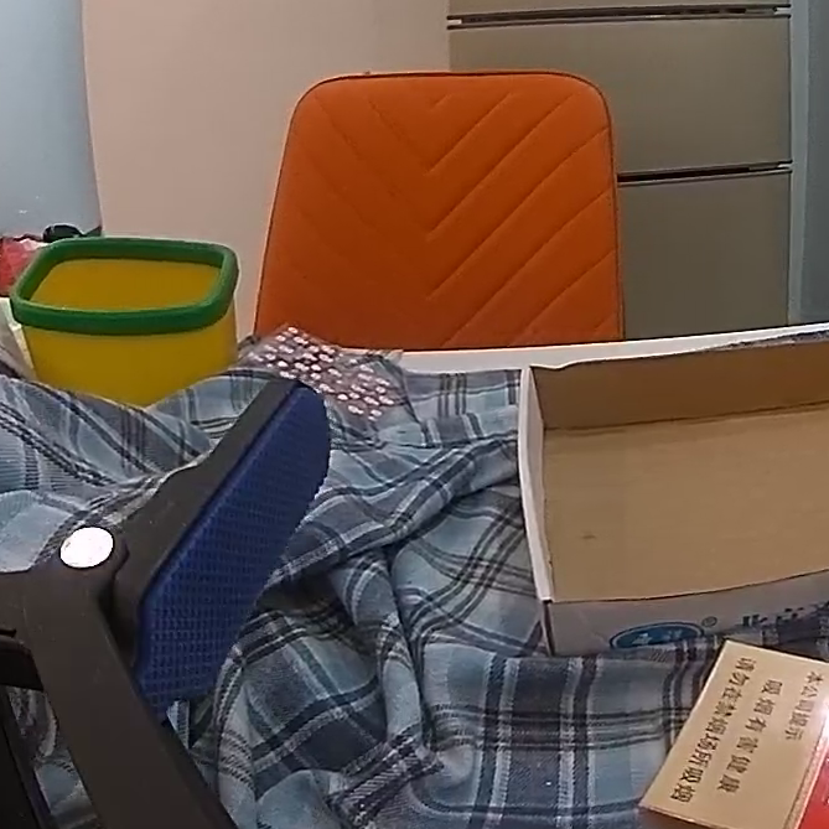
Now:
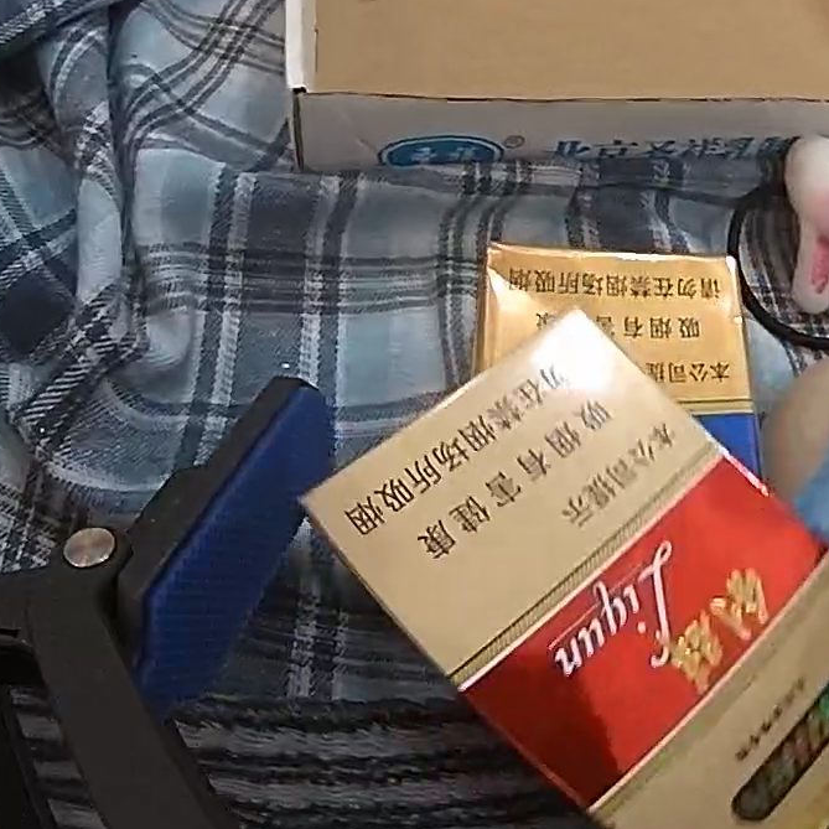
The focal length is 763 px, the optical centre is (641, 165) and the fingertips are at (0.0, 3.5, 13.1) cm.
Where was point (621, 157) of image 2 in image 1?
[793, 620]
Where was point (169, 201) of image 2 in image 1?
[454, 677]
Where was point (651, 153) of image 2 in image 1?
[816, 612]
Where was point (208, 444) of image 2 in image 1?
[489, 828]
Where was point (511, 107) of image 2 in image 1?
[705, 597]
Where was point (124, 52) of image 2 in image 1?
[401, 579]
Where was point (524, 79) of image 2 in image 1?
[714, 576]
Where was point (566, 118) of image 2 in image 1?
[748, 598]
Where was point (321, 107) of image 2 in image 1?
[565, 612]
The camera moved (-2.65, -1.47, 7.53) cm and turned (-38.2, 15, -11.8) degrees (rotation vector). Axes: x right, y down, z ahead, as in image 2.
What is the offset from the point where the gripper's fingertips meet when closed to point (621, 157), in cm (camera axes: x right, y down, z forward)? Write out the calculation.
In image 1: (793, 620)
Lens distortion: too large to triangulate
Depth ≈ 20.2 cm
Right of the camera = (x - centre x) · depth / focal length = (621 - 641) · 20.2 / 763 = -0.5 cm
Down from the camera = (y - centre y) · depth / focal length = (157 - 165) · 20.2 / 763 = -0.2 cm
From the fingertips = (right, down, depth) - fingertips = (-0.5, -0.2, 20.2) - (0.0, 3.5, 13.1) = (-0.5, -3.7, 7.1) cm
Between the fingers? no
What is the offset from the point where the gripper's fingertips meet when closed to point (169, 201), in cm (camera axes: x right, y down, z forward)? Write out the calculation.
In image 1: (454, 677)
Lens distortion: too large to triangulate
Depth ≈ 15.3 cm
Right of the camera ≈ -11.0 cm
Down from the camera ≈ 0.8 cm
From the fingertips = (right, down, depth) - fingertips = (-11.0, 0.8, 15.3) - (0.0, 3.5, 13.1) = (-11.0, -2.7, 2.2) cm
Between the fingers? no
